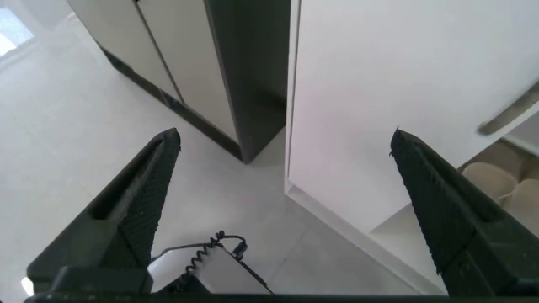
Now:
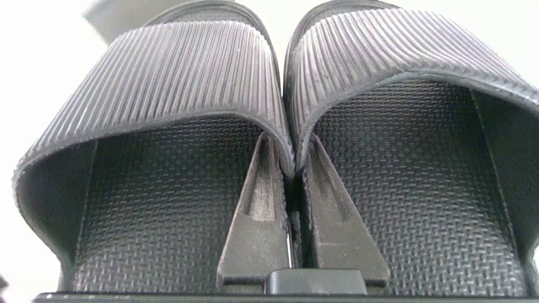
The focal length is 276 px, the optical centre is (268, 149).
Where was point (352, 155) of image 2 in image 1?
out of view
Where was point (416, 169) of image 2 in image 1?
out of view
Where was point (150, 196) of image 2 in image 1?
out of view
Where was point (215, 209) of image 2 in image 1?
out of view
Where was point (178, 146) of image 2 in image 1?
out of view
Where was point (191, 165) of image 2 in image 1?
out of view
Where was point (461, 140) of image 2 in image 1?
out of view
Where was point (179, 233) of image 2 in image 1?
out of view
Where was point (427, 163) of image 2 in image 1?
out of view
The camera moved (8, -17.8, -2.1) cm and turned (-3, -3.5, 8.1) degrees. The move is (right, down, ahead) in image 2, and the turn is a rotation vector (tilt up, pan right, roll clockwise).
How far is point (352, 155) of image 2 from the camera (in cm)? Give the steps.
Same point in image 1: out of view, so can't triangulate
Estimated depth ≈ 12.8 cm
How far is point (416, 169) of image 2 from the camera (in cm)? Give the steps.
Same point in image 1: out of view, so can't triangulate
Estimated depth ≈ 12.6 cm
